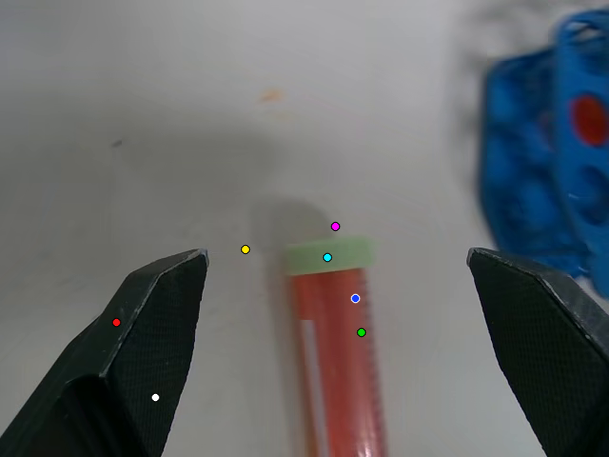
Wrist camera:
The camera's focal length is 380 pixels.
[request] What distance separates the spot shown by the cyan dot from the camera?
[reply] 15 cm
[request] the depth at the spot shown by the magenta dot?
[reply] 17 cm
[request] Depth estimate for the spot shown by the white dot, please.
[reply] 7 cm
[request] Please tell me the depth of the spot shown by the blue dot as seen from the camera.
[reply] 15 cm
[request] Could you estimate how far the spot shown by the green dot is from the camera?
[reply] 15 cm
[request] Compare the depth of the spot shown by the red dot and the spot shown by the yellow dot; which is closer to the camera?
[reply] the spot shown by the red dot
